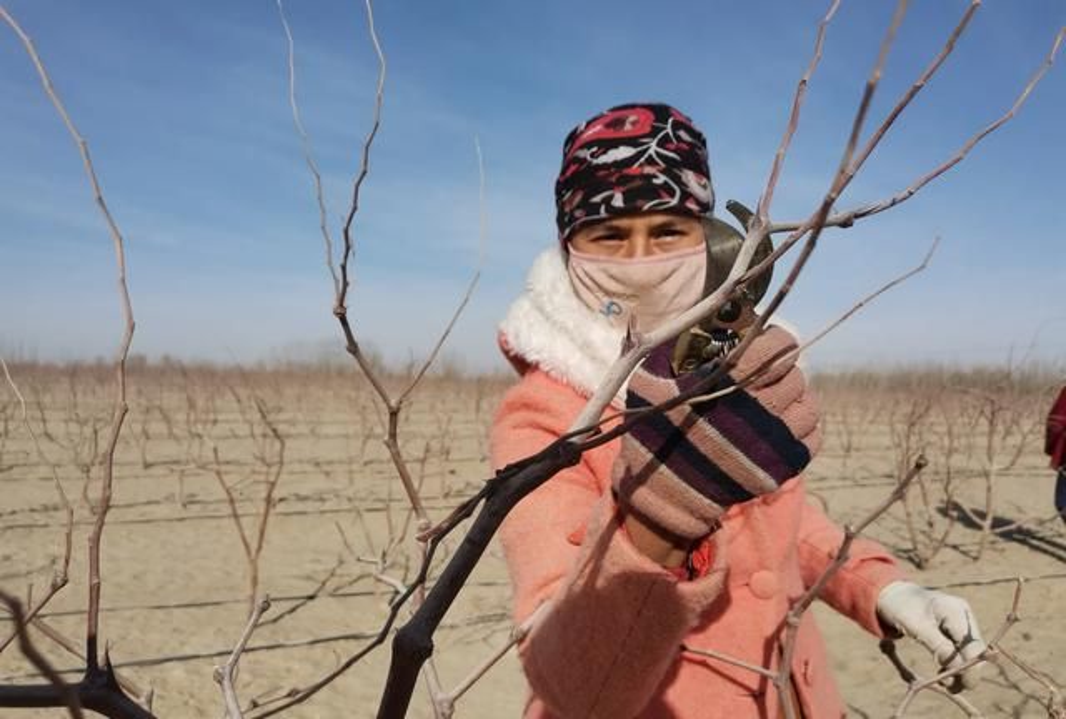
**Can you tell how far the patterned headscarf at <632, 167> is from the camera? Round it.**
The depth is 47 inches.

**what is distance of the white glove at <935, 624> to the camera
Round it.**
It's 43 inches away.

